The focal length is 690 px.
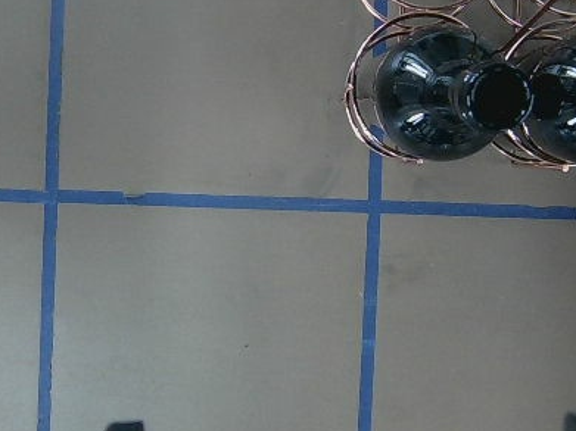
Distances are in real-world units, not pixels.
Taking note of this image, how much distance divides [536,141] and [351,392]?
0.25 metres

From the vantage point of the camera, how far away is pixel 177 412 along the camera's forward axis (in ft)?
1.75

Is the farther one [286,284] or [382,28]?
[286,284]

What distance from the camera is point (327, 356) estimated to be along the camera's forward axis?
526mm

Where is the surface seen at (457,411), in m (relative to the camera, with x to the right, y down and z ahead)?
(0.129, 0.149, 0.527)

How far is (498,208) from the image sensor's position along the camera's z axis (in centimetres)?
51.4

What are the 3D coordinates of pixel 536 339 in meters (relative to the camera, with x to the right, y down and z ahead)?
(0.189, 0.094, 0.521)

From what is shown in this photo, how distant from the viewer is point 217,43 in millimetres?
509

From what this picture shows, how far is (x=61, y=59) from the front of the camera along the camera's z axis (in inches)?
20.19

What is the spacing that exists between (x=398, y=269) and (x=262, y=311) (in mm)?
107

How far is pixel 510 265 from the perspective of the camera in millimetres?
517

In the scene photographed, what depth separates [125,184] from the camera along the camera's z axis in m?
0.52

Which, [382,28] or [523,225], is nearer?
[382,28]

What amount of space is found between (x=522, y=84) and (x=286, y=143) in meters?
0.27

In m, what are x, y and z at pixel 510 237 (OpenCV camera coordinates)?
(0.168, 0.017, 0.516)

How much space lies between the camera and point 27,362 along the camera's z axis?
53.2 cm

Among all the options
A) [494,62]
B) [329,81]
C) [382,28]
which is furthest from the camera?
[329,81]

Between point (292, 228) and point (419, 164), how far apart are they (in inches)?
4.20

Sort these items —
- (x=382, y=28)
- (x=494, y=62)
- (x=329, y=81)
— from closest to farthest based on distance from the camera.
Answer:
(x=494, y=62) < (x=382, y=28) < (x=329, y=81)

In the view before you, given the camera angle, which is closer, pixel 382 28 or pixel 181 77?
pixel 382 28

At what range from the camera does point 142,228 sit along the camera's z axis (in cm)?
52.2

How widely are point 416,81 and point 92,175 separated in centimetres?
28.4

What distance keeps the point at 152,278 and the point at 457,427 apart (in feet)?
0.85
